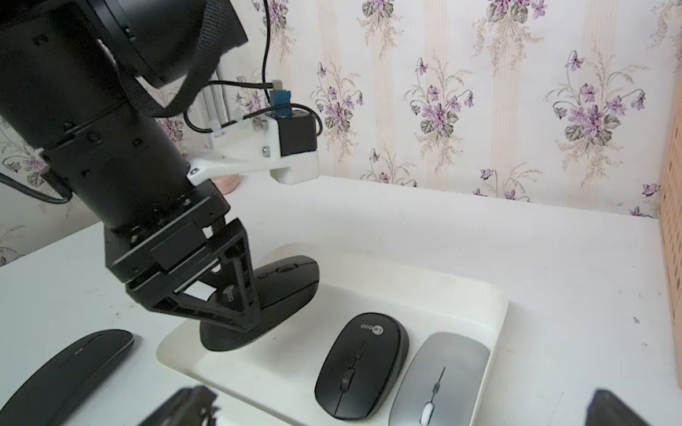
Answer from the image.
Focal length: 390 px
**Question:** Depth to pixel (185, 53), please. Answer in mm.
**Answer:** Looks like 225mm.

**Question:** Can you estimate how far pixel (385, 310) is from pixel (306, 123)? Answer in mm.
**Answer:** Estimated: 208mm.

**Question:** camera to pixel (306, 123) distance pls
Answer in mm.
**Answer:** About 290mm from the camera.

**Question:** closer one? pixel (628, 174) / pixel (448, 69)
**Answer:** Pixel (628, 174) is closer to the camera.

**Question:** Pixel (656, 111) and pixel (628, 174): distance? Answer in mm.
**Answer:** Around 85mm, point to point.

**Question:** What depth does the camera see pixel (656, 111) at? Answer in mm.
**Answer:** Somewhere near 457mm.

